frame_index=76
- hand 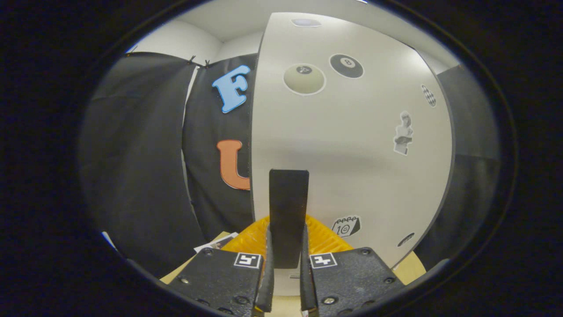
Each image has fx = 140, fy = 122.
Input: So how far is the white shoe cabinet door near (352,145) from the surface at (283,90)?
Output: 9.6 cm
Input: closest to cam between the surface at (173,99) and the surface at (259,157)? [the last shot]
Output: the surface at (259,157)
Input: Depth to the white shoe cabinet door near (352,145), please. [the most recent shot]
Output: 13.8 cm
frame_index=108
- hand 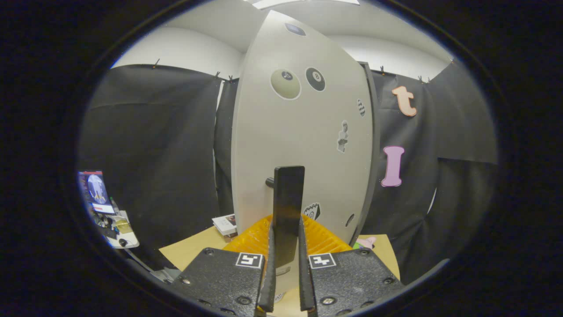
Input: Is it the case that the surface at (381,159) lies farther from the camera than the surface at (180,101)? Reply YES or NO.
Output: NO
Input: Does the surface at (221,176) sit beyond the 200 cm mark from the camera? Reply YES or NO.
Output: NO
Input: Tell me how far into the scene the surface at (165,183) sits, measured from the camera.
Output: 77.5 cm
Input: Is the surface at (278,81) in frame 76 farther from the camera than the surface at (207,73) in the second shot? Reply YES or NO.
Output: NO
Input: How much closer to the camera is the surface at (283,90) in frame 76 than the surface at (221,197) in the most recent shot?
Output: 102.8 cm
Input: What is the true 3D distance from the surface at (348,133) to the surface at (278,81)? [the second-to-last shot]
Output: 9.6 cm
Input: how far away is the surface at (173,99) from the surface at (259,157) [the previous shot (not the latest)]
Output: 100.3 cm
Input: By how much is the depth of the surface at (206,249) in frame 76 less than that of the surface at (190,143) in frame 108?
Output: 87.4 cm
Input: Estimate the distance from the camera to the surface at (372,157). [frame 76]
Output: 14.0 cm
